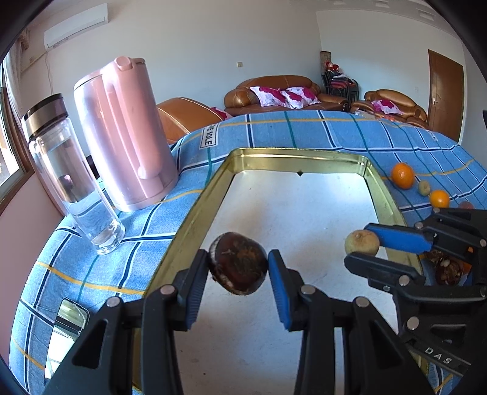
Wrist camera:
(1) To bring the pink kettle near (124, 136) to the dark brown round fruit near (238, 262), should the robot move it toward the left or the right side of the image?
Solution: right
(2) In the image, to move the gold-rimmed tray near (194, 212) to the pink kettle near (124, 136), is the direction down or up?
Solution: up
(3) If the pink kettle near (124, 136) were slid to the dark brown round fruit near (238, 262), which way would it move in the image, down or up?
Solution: down
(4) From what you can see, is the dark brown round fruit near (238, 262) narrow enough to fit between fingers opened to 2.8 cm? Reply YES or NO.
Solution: NO
